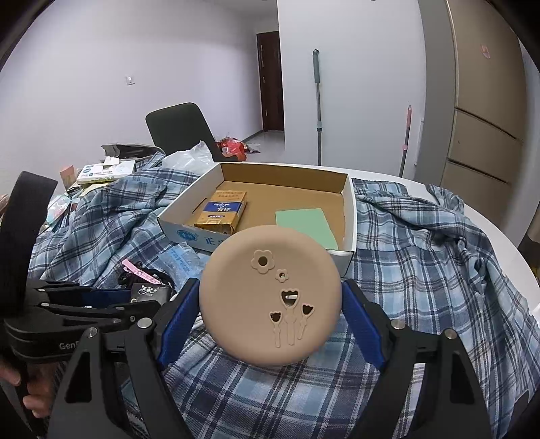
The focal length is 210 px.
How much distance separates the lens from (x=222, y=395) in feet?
0.395

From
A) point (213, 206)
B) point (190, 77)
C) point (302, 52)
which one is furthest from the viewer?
point (190, 77)

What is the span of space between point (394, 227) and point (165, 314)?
30.5 centimetres

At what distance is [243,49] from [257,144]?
6.034 ft

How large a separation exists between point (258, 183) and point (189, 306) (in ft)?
1.029

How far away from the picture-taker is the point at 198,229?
0.747 ft

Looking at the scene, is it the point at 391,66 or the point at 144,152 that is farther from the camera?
the point at 391,66

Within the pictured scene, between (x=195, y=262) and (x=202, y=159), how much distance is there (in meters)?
0.340

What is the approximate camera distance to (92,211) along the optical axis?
0.897ft

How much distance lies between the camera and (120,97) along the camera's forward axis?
3.808 ft

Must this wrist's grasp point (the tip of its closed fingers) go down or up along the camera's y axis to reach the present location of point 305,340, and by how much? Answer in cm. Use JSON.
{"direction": "down", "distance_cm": 2.4}

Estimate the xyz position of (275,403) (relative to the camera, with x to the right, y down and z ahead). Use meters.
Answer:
(0.005, 0.135, 0.115)

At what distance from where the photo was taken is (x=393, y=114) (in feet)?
3.301

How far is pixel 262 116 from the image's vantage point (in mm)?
3866

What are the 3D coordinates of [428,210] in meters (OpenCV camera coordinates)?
(0.241, -0.023, 0.246)

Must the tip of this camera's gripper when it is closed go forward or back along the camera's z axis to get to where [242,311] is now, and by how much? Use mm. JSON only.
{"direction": "back", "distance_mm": 28}

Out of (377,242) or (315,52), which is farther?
(315,52)

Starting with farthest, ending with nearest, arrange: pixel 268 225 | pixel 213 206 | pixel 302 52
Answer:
pixel 302 52, pixel 213 206, pixel 268 225

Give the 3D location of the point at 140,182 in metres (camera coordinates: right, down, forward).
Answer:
(-0.243, -0.082, 0.335)

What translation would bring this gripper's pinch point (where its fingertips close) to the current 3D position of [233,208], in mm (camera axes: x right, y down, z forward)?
(-51, -61, 161)

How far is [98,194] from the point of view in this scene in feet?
0.941

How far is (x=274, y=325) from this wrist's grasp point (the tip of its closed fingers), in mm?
34

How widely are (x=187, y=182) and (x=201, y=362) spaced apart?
0.315 m

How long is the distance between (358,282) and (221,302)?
16.2 centimetres

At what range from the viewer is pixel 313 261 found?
0.108 metres

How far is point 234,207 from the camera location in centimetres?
29.1

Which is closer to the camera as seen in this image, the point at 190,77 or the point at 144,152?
the point at 144,152
